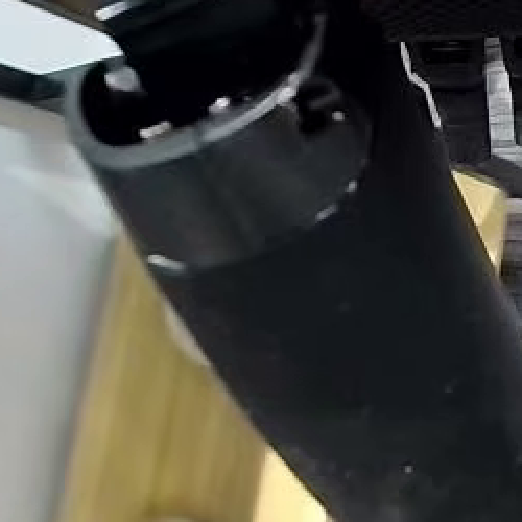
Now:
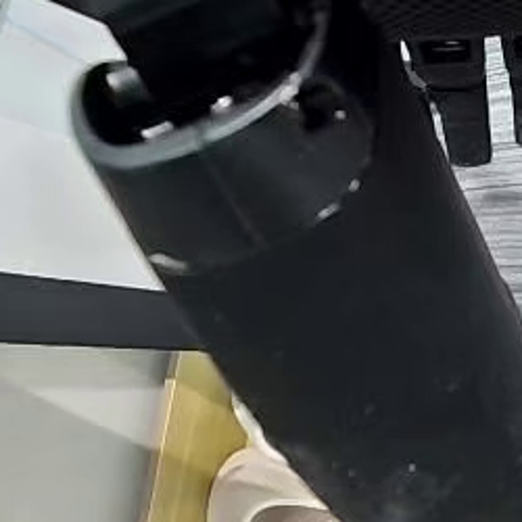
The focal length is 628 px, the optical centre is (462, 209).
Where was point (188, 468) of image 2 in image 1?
hidden
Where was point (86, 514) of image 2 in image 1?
[55, 280]
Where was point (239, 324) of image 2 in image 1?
on the gripper
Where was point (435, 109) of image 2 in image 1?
on the gripper
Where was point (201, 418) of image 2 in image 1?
hidden
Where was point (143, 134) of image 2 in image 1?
on the gripper
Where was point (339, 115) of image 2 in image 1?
on the gripper
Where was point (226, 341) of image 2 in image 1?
on the gripper
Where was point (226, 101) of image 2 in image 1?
on the gripper
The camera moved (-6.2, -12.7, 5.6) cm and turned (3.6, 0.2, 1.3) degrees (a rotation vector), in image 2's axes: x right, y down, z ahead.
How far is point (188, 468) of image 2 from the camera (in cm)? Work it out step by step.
Same point in image 1: hidden, so can't triangulate
Depth ≈ 52.3 cm
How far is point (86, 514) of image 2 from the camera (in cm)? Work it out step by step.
Same point in image 1: (55, 280)
Lens distortion: small
Without the rotation = (55, 280) rotated by (-3.6, -0.2, -1.3) degrees = (50, 330)
Shift in y = 330 - 514 = -184 px
Pixels from centre = 330 - 209 = 121 px
Depth = (focal length × move down - pixels from centre × move ahead) / shift = (628 × (-12.7) - 121 × 5.6) / (-184) = (-7975.6 - 677.6) / (-184) = -8653.2 / (-184) = 47.0 cm
